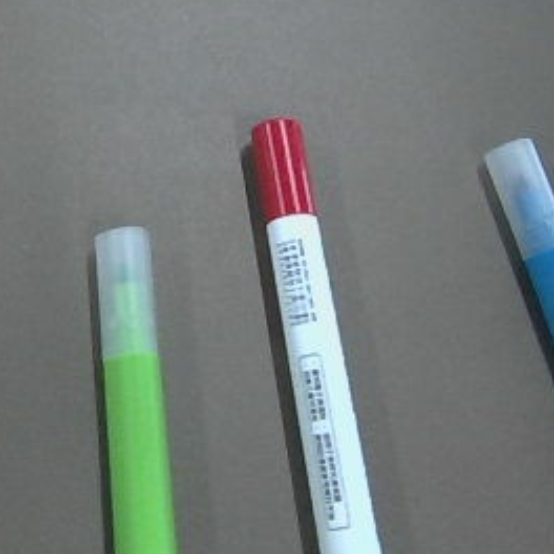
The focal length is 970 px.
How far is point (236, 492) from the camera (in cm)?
26.0
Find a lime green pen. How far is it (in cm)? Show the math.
Location: (133, 382)
Opposite edges: (107, 438), (164, 434)
Apparent size = √((164 − 107)² + (438 − 434)²) = 57 px
Real size ≈ 1.5 cm
Depth = focal length × real size ÷ apparent size = 970 × 1.5 ÷ 57 = 25.5 cm
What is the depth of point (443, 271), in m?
0.295
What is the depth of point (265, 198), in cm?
28.8
